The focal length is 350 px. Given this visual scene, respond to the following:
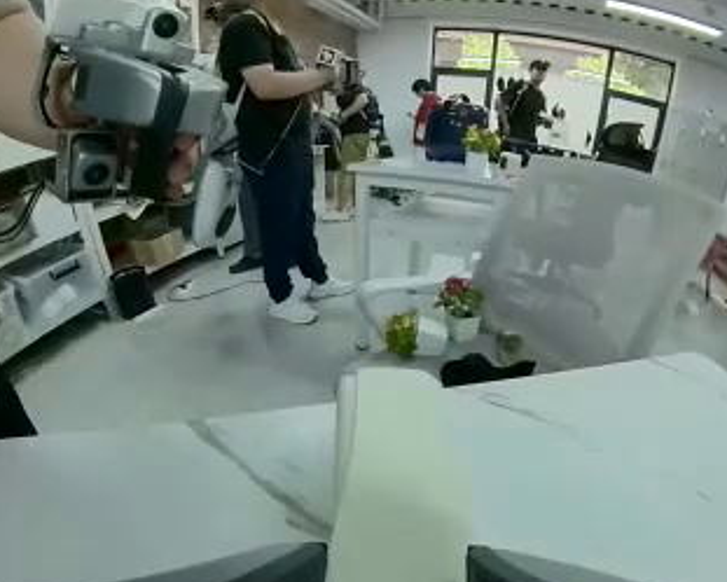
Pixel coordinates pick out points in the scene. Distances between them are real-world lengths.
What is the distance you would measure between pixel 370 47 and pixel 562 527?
649.4 centimetres

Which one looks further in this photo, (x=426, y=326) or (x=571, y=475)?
(x=426, y=326)

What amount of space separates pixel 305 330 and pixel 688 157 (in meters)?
5.494

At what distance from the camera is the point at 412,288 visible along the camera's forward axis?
843mm

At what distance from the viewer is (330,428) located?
0.633 ft

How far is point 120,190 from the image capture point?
236 millimetres

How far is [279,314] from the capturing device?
1.914 metres

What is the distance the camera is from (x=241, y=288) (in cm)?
230.7

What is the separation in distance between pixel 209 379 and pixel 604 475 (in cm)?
162.2

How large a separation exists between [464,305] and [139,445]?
2.442 feet

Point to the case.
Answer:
[393,470]

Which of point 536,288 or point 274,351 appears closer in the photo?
point 536,288

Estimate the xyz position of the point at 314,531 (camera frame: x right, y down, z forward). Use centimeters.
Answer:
(-2.5, 10.9, 13.7)

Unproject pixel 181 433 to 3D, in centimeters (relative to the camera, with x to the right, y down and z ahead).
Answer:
(-11.3, 8.2, 19.1)

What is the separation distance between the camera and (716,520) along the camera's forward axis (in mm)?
112

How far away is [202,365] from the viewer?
5.246 ft

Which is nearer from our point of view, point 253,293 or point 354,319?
point 354,319

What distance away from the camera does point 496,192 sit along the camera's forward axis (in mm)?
1128
